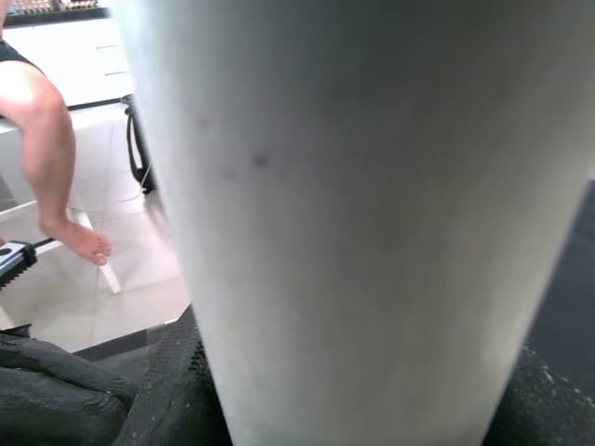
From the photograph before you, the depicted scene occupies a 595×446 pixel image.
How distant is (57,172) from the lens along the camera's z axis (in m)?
0.969

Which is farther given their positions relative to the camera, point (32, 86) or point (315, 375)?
point (32, 86)

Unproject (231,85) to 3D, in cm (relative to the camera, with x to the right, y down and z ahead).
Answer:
(-0.7, -1.3, 3.7)

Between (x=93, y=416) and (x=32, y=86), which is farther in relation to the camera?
(x=32, y=86)

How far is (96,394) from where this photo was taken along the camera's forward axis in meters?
0.141

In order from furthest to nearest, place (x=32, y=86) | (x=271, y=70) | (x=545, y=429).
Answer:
1. (x=32, y=86)
2. (x=545, y=429)
3. (x=271, y=70)

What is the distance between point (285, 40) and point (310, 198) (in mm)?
16

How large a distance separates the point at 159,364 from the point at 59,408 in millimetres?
95

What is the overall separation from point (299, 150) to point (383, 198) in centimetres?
1.0

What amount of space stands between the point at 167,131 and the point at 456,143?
31mm

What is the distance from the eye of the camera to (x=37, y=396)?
0.418 feet

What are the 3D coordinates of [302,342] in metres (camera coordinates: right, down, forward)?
(0.001, 0.017, 0.051)

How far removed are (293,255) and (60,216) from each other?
3.985 ft

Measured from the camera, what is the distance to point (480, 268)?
46 mm

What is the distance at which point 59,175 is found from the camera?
0.976 metres

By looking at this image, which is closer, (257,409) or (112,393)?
(257,409)

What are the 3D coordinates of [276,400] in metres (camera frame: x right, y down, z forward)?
(-0.003, 0.028, 0.058)

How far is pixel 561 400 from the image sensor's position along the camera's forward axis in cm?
6.0

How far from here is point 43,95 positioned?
0.875 metres

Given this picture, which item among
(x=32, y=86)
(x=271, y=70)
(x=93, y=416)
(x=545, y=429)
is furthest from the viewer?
(x=32, y=86)

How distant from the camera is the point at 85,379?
5.83 inches

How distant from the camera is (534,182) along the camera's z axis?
1.66 inches

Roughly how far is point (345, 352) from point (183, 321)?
37mm
